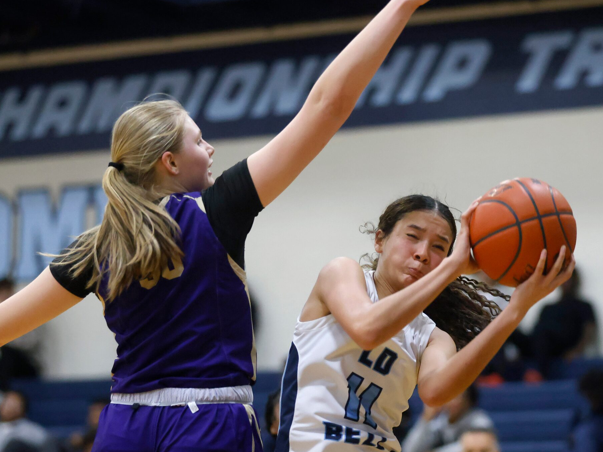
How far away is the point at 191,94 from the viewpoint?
23649 millimetres

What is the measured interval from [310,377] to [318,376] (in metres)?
0.03

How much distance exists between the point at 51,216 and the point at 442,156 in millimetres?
5291

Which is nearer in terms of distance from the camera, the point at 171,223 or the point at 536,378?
the point at 171,223

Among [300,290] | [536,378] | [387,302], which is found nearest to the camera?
[387,302]

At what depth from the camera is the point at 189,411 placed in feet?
15.7

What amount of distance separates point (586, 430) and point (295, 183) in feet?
29.2

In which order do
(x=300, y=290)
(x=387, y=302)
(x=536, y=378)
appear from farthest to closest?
(x=300, y=290)
(x=536, y=378)
(x=387, y=302)

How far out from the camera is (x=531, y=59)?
828 inches

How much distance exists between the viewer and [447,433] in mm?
15105

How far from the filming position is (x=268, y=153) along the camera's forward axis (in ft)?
15.5

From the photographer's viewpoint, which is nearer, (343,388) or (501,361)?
(343,388)

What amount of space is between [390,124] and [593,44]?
8.50ft

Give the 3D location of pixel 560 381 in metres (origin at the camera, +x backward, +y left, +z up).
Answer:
(-18.40, -2.32, -1.39)

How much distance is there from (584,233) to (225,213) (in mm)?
15984

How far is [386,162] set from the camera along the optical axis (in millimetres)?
22071

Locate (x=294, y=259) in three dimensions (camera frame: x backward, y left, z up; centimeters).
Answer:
(-2258, 8, -37)

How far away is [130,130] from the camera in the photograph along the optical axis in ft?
16.7

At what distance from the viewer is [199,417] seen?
4769 mm

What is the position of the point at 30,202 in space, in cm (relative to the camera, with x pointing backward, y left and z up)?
(-2473, 328, 29)

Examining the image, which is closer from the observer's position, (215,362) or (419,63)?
(215,362)

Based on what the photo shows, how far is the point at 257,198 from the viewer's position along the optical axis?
477 centimetres

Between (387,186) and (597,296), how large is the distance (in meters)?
2.95
